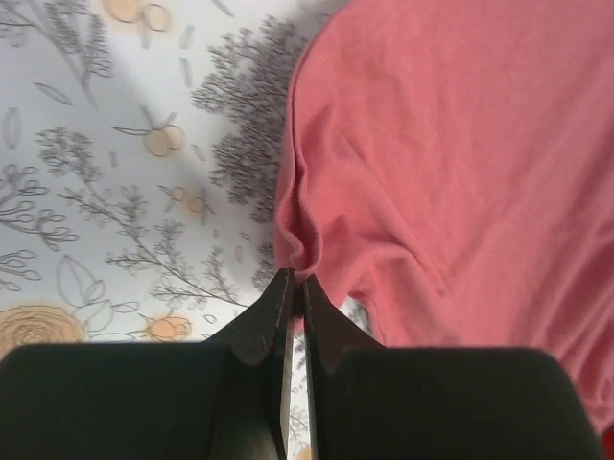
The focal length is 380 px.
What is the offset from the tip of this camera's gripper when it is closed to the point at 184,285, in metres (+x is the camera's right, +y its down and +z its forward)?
(-0.053, 0.007, 0.029)

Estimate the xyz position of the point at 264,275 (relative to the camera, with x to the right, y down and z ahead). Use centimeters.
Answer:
(-1.8, 2.2, 19.4)

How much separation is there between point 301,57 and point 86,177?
0.316 ft

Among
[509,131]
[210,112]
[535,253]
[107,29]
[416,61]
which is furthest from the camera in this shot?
[535,253]

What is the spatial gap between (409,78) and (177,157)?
112 mm

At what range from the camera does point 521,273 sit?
0.277 metres

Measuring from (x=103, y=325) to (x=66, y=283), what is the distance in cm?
2.7

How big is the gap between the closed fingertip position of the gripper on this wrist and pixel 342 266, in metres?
0.062

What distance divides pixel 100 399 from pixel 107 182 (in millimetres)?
134

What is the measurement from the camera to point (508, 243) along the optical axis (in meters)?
0.256

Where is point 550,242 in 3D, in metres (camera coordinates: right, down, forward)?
(0.184, 0.007, 0.274)

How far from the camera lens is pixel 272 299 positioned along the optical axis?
0.360 ft

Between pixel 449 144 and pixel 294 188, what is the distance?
0.092m

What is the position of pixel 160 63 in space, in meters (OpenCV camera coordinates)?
(-0.051, -0.062, 0.136)

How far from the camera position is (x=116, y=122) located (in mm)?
139

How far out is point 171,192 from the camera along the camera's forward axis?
0.157 m

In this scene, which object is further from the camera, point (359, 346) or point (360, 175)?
point (360, 175)

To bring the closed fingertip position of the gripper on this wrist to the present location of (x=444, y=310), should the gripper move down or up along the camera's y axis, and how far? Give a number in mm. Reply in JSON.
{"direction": "down", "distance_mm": 35}

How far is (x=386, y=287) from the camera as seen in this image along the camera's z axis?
0.756 ft

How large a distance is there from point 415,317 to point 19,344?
0.717 feet

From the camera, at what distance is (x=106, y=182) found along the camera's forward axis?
0.480 feet

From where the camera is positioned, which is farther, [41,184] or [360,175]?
[360,175]

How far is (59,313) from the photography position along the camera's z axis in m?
0.162

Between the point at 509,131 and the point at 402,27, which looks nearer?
the point at 402,27

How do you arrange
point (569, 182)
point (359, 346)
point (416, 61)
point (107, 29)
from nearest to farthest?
point (359, 346)
point (107, 29)
point (416, 61)
point (569, 182)

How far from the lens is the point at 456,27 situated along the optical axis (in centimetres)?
17.2

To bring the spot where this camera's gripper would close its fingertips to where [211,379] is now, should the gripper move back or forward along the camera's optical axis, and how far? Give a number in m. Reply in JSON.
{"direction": "back", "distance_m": 0.110}
